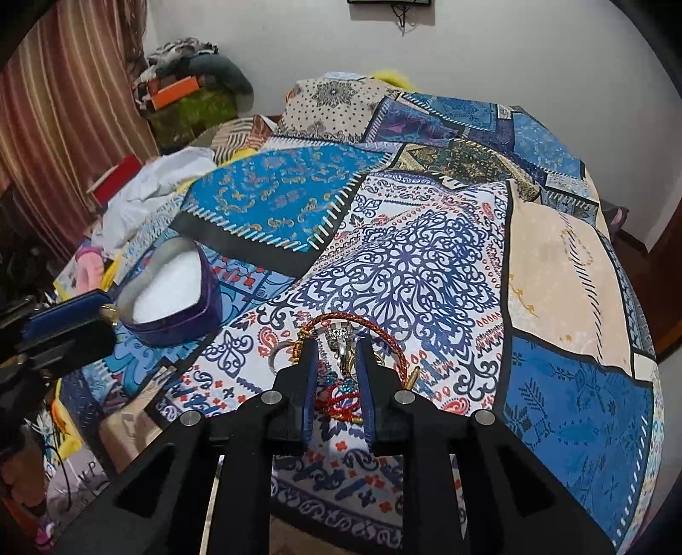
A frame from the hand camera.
- pixel (422, 120) camera distance: 500 mm
- 3D dist pixel (455, 269) to pixel (525, 318): 64 mm
- range to pixel (455, 269): 162 mm
- closer to viewer pixel (182, 295) vs pixel (402, 315): Pixel (402, 315)
- camera depth of pixel (234, 421): 67 mm
- pixel (525, 318) depth: 144 mm
